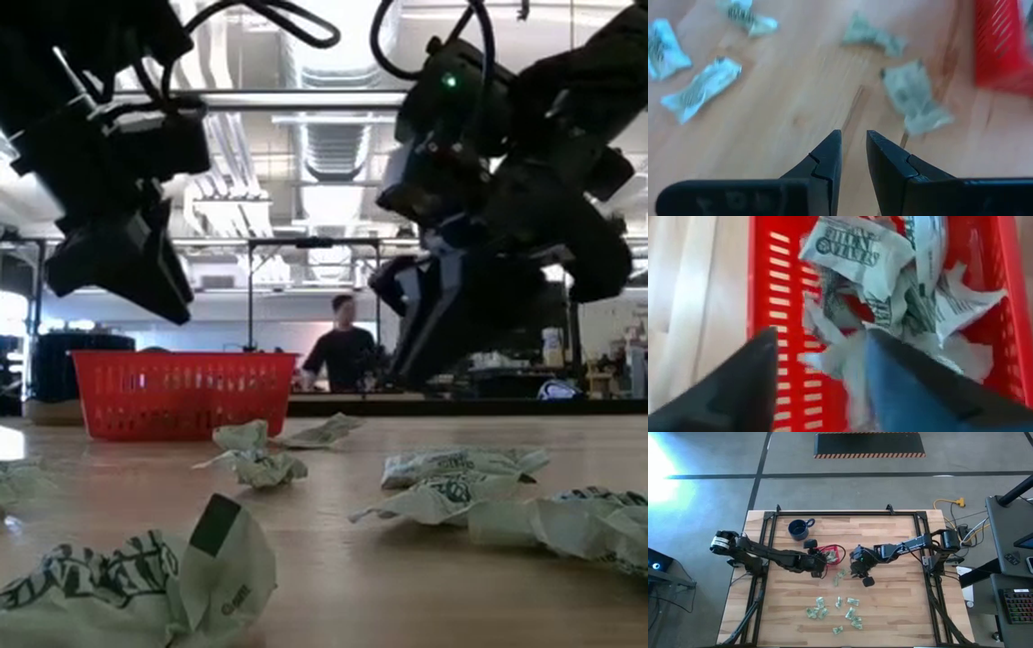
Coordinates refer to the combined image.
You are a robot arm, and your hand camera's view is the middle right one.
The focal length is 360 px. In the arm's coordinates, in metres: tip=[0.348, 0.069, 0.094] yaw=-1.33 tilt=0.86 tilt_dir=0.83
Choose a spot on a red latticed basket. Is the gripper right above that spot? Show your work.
Red latticed basket: at (1011, 288)
Going straight down, the gripper lands at: (907, 367)
Offset right in the picture: about 0.052 m
Offset up in the picture: about 0.016 m
Picture right, in the arm's axes = (cos(yaw), sin(yaw)) = (cos(-1.33), sin(-1.33)) = (0.238, -0.971)
Picture up, in the arm's axes = (-sin(yaw), cos(yaw)) = (0.971, 0.238)
Move = offset right * picture right + offset up * picture up = 0.052 * (0.238, -0.971) + 0.016 * (0.971, 0.238) = (0.028, -0.047) m
Goal = tip + move = (0.348, 0.069) + (0.028, -0.047) = (0.376, 0.022) m
Distance to move = sqrt(0.028^2 + (-0.047)^2) = 0.055 m
Lined up (within 0.02 m)? 0.055 >= 0.02, so no
